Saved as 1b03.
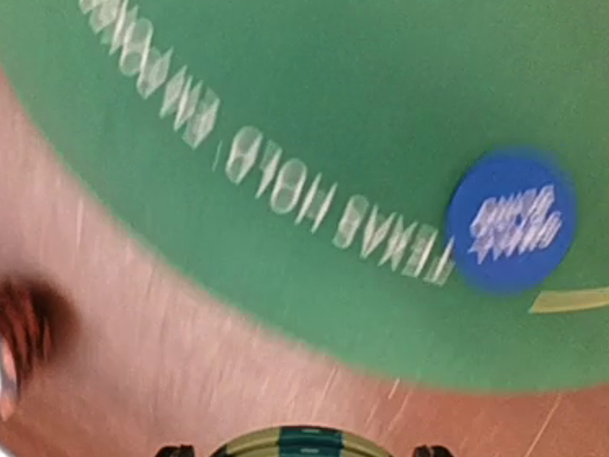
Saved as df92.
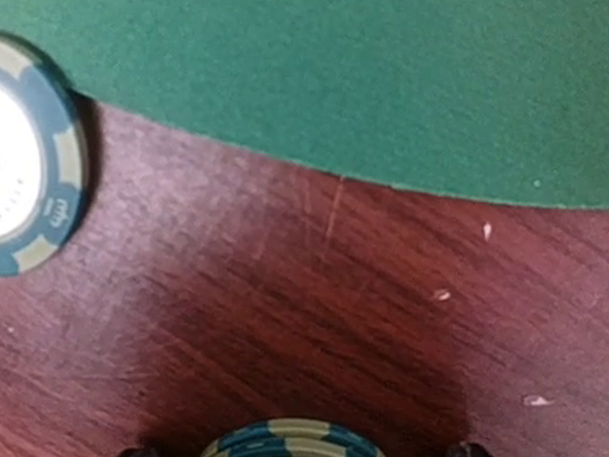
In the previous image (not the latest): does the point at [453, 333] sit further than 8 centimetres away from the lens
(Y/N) Y
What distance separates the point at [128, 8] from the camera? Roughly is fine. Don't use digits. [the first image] Eighteen centimetres
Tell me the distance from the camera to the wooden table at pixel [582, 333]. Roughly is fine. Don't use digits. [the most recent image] Nine centimetres
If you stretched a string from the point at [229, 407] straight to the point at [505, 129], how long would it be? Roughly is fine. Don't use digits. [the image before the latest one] Fourteen centimetres
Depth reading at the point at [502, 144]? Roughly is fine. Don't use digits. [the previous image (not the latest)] Eighteen centimetres
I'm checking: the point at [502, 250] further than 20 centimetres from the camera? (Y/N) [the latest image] N
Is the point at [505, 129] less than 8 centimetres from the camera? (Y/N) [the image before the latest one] N
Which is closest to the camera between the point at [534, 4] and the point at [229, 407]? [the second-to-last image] The point at [534, 4]
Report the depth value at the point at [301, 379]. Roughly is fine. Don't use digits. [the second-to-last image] Twenty centimetres
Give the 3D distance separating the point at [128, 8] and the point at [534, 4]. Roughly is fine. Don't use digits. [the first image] Fourteen centimetres
